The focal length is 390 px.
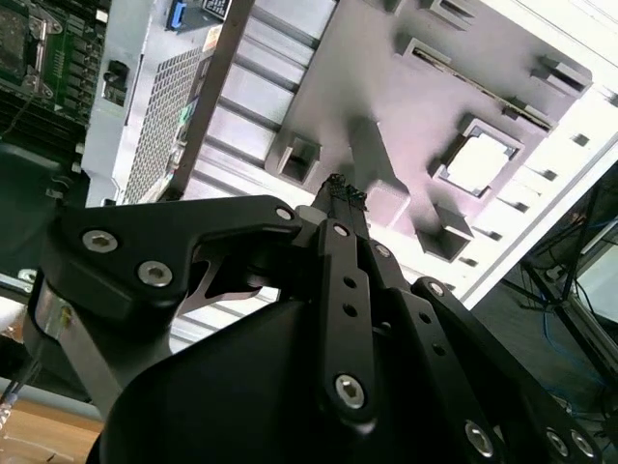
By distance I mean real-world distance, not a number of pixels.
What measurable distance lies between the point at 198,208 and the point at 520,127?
1.105 feet

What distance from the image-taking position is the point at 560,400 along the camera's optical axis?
1.814 metres

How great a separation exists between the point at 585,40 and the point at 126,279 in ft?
1.270

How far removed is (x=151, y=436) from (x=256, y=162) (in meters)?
0.339

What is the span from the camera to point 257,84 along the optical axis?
33.6cm

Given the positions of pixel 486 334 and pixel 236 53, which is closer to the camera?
pixel 486 334

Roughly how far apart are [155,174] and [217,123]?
89 millimetres

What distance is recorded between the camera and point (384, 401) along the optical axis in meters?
0.073

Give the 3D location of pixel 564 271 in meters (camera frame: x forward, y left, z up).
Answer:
(1.330, -0.902, -0.144)

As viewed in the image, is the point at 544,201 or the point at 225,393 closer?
the point at 225,393

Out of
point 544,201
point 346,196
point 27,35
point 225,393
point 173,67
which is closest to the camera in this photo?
point 225,393

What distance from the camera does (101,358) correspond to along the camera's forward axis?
6.6 centimetres

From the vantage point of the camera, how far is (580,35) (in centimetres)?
30.5

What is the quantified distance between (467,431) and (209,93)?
32.0cm

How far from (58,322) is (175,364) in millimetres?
32

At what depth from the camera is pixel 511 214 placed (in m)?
0.395

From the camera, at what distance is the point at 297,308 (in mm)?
88

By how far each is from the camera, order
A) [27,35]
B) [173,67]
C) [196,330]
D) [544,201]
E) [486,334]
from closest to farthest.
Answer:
1. [486,334]
2. [173,67]
3. [27,35]
4. [544,201]
5. [196,330]

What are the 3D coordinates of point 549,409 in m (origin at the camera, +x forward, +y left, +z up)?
(0.085, -0.054, -0.040)

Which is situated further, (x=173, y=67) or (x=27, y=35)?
(x=27, y=35)

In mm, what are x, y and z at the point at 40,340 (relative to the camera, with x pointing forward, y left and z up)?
(81, 57, -24)

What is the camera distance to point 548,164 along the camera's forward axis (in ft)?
1.199

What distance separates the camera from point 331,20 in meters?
0.304
